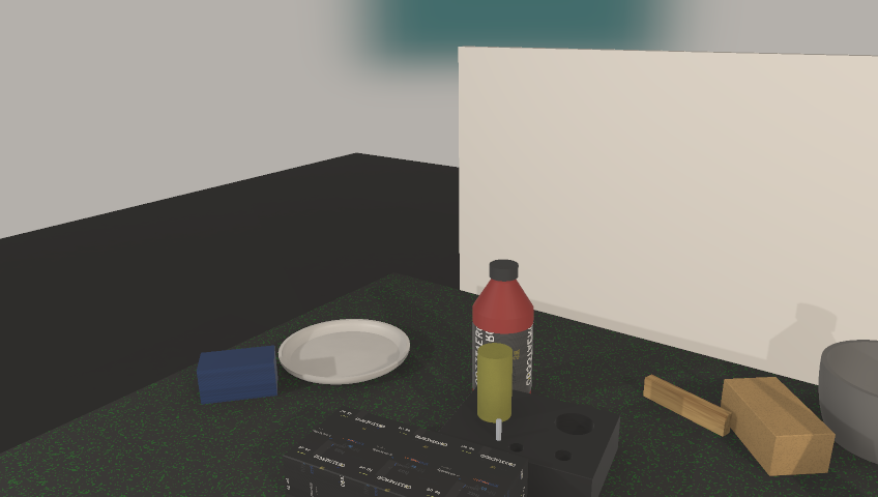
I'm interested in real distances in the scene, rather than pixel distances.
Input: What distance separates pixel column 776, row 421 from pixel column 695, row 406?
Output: 8.6 cm
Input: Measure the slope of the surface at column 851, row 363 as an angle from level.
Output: 84 deg
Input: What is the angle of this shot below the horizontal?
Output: 19 deg
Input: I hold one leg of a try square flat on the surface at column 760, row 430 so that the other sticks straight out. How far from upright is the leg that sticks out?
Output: 89 deg
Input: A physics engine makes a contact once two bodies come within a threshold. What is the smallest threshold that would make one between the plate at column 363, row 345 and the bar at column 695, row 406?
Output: 27.4 cm
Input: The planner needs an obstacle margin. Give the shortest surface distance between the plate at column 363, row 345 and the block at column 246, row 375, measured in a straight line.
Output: 0.7 cm
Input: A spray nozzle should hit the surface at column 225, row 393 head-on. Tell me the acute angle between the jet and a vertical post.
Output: 90 deg
